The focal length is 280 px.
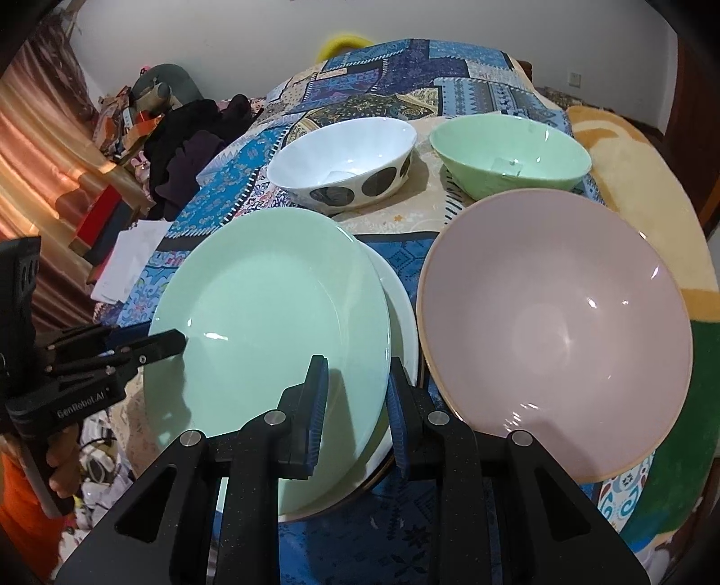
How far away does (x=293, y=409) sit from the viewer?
0.083 metres

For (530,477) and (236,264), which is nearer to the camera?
(530,477)

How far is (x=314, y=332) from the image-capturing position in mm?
141

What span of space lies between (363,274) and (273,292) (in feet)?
0.202

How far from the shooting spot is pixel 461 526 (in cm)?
3.9

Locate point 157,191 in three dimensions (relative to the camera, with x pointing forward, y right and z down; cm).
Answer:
(57.9, -52.5, -29.1)

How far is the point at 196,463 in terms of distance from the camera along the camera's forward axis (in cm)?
5.5

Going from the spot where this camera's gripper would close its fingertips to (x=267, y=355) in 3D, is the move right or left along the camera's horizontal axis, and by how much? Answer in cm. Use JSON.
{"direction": "left", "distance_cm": 4.7}

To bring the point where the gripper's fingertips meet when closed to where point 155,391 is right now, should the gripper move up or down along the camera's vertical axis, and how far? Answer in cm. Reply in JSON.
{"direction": "down", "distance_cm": 2.7}

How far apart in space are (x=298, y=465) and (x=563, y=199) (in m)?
0.185

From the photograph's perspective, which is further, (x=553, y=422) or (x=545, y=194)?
(x=545, y=194)

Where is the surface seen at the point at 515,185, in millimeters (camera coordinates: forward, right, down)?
(147, 107, -74)

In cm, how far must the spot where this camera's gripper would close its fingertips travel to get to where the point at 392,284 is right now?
5.3

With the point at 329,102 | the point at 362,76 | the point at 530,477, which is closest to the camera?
the point at 530,477

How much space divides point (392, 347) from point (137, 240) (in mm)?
841

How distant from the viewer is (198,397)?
0.146m

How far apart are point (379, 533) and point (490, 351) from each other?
105mm

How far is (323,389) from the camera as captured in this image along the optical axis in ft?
0.324

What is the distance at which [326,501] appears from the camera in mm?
99

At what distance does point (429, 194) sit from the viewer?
21.5cm

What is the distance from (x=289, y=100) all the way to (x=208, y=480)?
0.794m

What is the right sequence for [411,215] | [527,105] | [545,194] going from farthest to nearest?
[527,105] > [411,215] > [545,194]

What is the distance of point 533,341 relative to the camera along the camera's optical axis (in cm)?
12.9

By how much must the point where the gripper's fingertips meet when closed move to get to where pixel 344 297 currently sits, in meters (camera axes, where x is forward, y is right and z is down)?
(0.005, -0.004, -0.037)

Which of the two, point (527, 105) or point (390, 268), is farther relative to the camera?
point (527, 105)

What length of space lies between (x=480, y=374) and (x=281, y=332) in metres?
0.105

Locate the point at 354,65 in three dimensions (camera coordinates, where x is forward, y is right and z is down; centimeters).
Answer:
(52.5, 0.8, -59.9)
